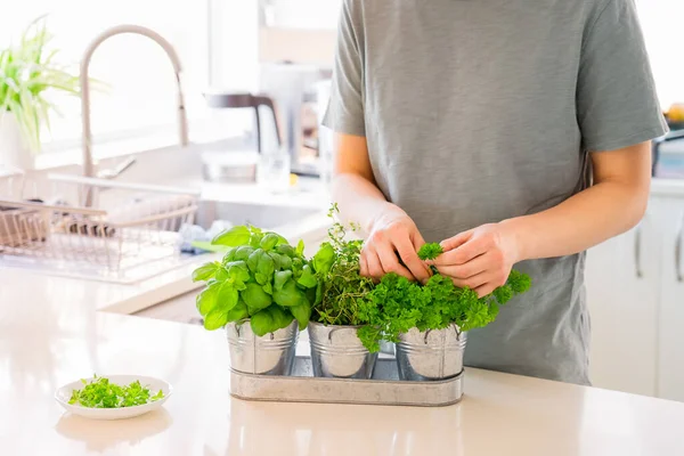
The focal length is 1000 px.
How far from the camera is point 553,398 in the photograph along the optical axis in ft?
4.11

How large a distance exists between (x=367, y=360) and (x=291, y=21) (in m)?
2.38

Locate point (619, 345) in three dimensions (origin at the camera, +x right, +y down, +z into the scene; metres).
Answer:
(0.88, 0.37, 3.16)

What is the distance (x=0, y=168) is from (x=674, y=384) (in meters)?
2.07

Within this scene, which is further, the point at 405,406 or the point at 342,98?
the point at 342,98

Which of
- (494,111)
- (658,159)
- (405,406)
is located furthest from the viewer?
(658,159)

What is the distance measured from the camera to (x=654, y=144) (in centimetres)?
309

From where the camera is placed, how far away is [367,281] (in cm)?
118

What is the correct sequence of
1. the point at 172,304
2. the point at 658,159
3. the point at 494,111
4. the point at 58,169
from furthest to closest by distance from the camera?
the point at 658,159
the point at 58,169
the point at 172,304
the point at 494,111

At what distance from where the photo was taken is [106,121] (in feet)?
10.5

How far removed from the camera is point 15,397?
1240mm

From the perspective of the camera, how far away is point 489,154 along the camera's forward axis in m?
1.43

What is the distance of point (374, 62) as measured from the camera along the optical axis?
4.86ft

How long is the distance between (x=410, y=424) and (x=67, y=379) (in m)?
0.47

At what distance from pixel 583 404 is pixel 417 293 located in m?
0.28

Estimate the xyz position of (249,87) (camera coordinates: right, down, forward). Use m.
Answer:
(-0.34, -0.52, 3.66)

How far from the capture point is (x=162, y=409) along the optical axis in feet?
3.90

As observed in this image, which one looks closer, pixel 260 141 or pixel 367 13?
pixel 367 13

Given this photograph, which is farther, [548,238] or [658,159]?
[658,159]

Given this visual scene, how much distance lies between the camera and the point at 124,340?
1.47 meters

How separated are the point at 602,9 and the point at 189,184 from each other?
1.88 metres

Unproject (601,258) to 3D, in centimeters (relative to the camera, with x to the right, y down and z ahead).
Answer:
(82, 9, 314)

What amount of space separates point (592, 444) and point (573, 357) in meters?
0.40
